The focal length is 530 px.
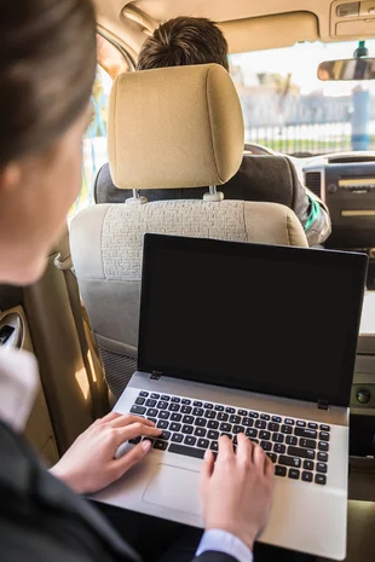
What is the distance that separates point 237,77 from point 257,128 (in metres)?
0.41

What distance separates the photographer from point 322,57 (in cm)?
283

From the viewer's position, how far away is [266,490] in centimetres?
89

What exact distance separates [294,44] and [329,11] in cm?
35

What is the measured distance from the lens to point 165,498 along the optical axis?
949mm

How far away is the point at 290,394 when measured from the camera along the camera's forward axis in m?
1.13

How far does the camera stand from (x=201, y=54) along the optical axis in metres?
1.47

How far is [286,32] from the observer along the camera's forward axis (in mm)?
2530

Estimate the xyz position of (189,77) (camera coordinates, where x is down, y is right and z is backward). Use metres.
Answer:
(-0.47, 0.00, -1.21)

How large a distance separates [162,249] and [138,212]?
0.24 m

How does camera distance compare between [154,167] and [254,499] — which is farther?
[154,167]

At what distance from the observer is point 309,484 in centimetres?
96

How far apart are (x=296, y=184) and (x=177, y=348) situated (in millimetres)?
556

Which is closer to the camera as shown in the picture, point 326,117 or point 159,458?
point 159,458

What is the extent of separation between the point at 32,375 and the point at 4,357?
0.15 feet

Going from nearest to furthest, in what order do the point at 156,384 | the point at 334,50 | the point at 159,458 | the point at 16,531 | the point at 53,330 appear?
the point at 16,531 → the point at 159,458 → the point at 156,384 → the point at 53,330 → the point at 334,50

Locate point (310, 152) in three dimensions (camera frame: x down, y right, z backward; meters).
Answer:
(-0.82, 0.79, -3.36)

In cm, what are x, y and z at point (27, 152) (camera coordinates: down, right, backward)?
(-12, -15, -48)

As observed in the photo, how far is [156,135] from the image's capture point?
4.12 feet

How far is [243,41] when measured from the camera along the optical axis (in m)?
2.64

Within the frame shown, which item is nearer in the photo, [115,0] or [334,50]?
[115,0]

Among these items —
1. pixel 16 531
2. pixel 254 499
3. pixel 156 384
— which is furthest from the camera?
pixel 156 384

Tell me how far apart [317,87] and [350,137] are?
1.40ft
